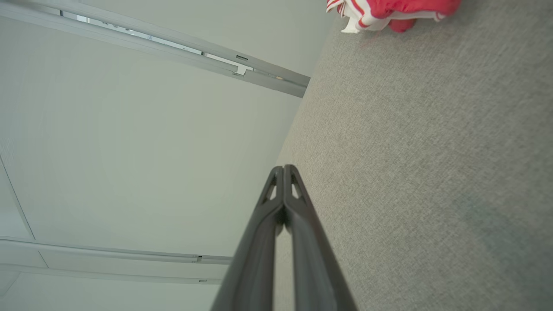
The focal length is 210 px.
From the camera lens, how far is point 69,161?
637 millimetres

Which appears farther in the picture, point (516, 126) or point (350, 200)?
point (350, 200)

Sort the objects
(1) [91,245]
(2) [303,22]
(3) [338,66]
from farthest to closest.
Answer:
(1) [91,245] → (2) [303,22] → (3) [338,66]

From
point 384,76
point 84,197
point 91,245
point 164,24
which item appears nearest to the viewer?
point 384,76

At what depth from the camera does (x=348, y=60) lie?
0.855 feet

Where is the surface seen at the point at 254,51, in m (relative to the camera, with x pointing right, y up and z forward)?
(-0.066, 0.303, 0.623)

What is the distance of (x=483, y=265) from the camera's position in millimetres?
108

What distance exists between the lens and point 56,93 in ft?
1.800

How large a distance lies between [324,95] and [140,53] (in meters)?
0.529

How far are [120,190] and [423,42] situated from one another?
2.887 ft

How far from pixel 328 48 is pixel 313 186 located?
22.5 centimetres

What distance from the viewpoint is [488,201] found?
11.0 centimetres

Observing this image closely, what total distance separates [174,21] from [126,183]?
0.535 metres

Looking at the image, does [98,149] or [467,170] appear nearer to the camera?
[467,170]

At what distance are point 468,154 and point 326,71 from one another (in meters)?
0.237

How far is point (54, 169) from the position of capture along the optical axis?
25.12 inches

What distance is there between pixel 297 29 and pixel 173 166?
23.23 inches

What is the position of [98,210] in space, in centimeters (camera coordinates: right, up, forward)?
(-63.6, -19.7, 73.5)

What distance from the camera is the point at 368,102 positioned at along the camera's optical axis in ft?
0.687

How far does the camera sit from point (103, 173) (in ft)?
2.212

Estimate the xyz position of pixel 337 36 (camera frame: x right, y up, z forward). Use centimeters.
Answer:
(9.0, 17.5, 31.5)

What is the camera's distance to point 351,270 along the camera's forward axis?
0.190 meters

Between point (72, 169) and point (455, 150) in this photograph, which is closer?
point (455, 150)
